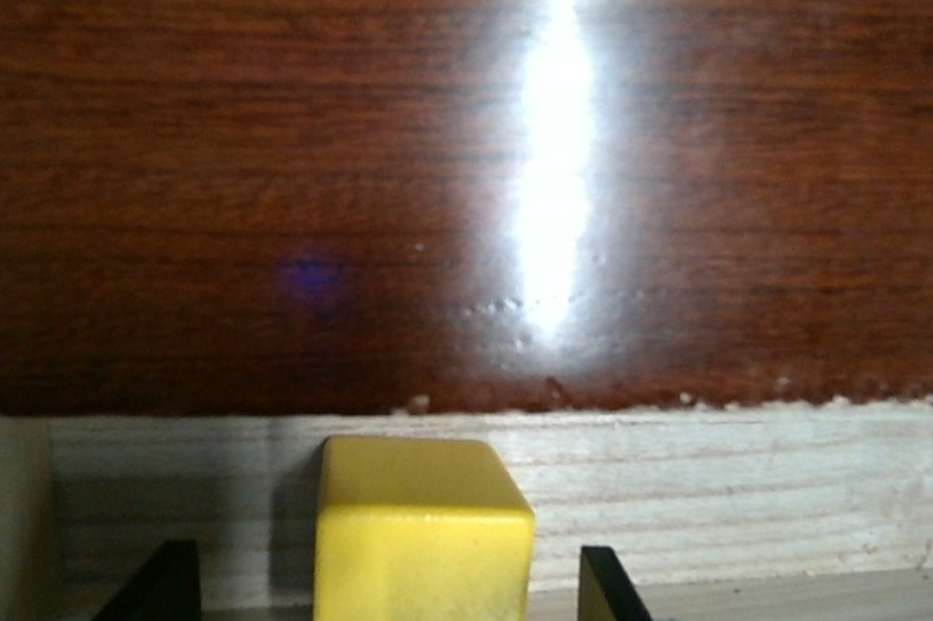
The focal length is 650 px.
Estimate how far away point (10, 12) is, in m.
0.084
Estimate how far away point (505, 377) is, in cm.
9.9
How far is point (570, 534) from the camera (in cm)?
20.3
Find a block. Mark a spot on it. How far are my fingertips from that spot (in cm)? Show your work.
Where the fingertips would meet: at (395, 561), depth ~ 16.4 cm
Block: at (424, 541), depth ~ 14.4 cm
Ahead = object depth - fingertip depth = 14.4 - 16.4 = -2.0 cm
Right of the fingertips ~ 0.8 cm
Down from the fingertips ~ -1.2 cm
Total distance = sqrt(ahead**2 + right**2 + down**2) = sqrt((-2.0)**2 + 0.8**2 + (-1.2)**2) = 2.5 cm
